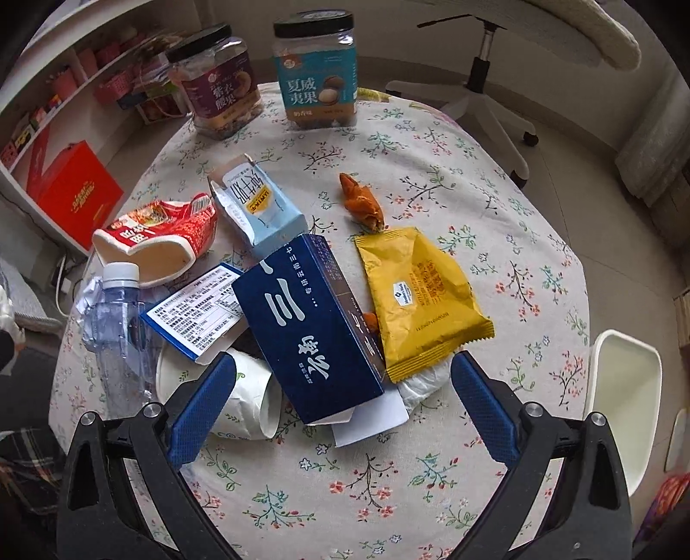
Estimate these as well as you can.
<question>How much more remote from the camera is the light blue carton at (x=259, y=211) than the paper cup at (x=241, y=396)?</question>
<answer>8.6 centimeters more distance.</answer>
<question>What depth does the camera see the office chair at (x=478, y=75) at?</question>
<answer>The depth is 51.0 centimeters.</answer>
<question>If you measured straight from the office chair at (x=478, y=75) to the yellow snack packet at (x=422, y=297) with a ruler, what would you get?</question>
<answer>My estimate is 75.0 centimeters.</answer>
<question>between the yellow snack packet at (x=422, y=297) and the red noodle bowl at (x=160, y=241) which is further from camera</question>
<answer>It would be the yellow snack packet.</answer>
<question>Estimate how far from the lens the dark blue box at (x=310, y=318) is.</question>
<answer>Estimated at 14.9 centimeters.</answer>
